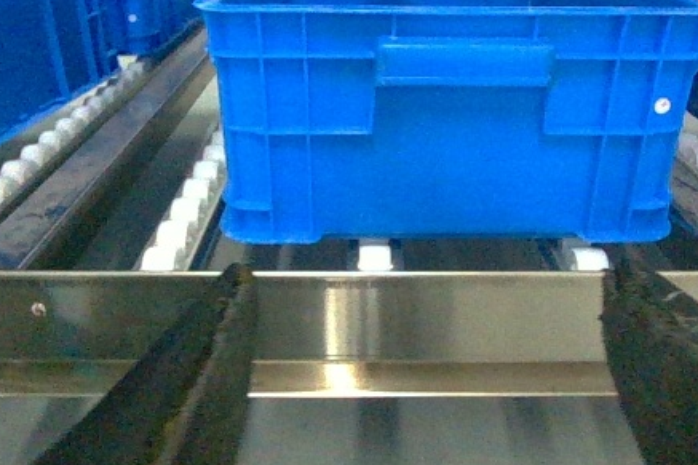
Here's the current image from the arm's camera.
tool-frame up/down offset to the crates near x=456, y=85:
0.081 meters down
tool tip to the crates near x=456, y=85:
0.289 meters
